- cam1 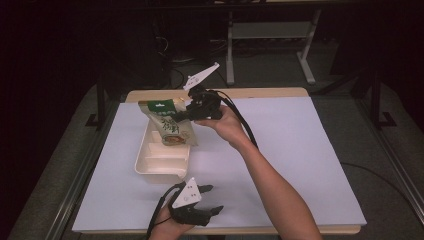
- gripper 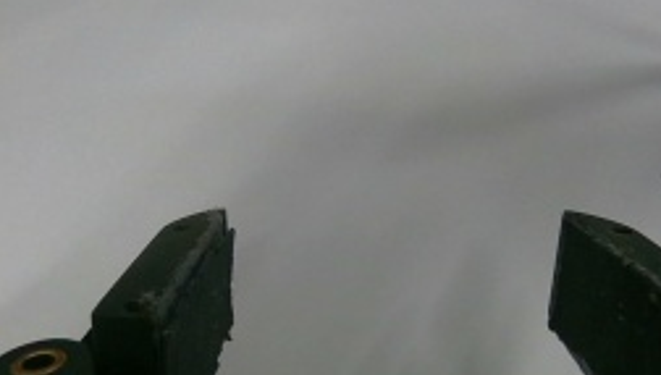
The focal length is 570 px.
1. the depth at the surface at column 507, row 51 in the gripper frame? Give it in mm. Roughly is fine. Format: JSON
{"estimate_mm": 245}
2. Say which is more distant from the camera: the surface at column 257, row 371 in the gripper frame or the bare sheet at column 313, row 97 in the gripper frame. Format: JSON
{"estimate": "bare sheet at column 313, row 97 in the gripper frame"}
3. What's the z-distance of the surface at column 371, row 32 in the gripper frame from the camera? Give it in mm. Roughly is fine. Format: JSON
{"estimate_mm": 254}
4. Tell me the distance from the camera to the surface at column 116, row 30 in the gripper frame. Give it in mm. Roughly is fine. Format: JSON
{"estimate_mm": 257}
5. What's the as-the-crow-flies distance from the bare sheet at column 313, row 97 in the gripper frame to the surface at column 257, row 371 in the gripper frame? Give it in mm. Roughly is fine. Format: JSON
{"estimate_mm": 113}
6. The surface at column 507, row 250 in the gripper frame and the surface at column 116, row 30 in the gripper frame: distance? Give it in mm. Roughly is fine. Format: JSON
{"estimate_mm": 193}
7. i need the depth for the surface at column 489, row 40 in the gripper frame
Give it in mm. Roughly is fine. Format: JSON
{"estimate_mm": 250}
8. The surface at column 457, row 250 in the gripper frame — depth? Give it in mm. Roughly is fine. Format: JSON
{"estimate_mm": 173}
